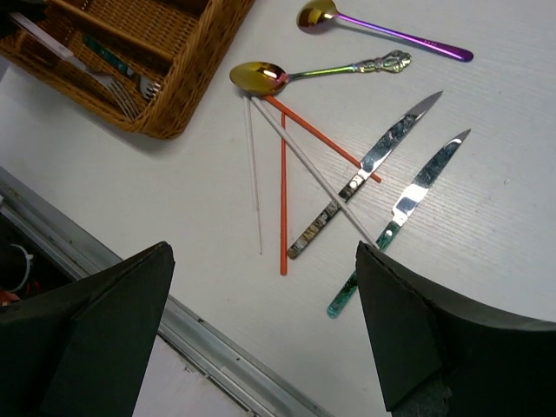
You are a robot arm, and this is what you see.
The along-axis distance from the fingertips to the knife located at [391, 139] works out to 8.1 in.
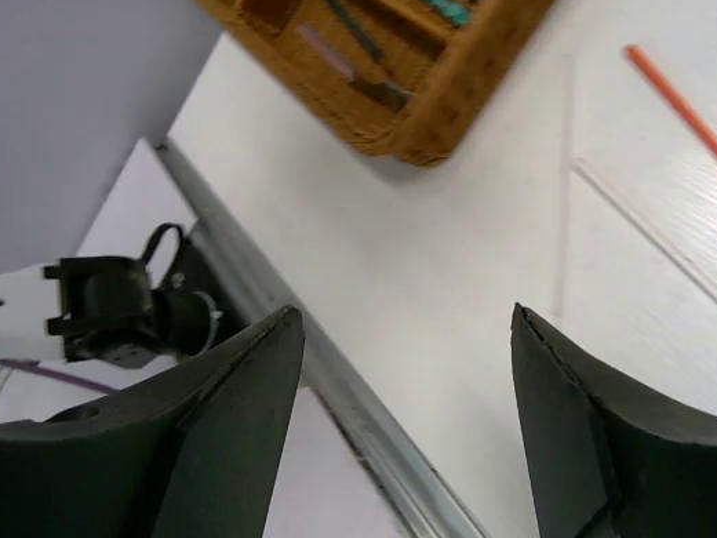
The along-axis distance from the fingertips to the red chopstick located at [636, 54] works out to 9.8 in.
